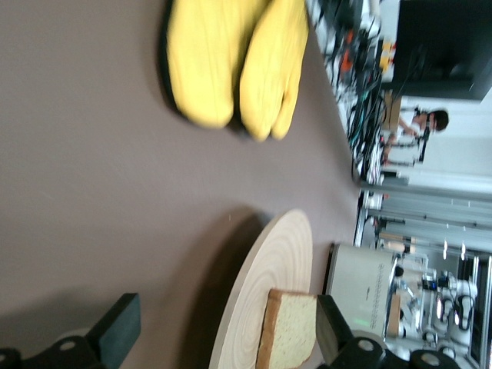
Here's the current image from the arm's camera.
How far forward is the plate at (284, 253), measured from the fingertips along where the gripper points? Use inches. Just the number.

8.2

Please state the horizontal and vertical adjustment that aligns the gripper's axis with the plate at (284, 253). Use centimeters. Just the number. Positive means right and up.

(5.6, -3.9)

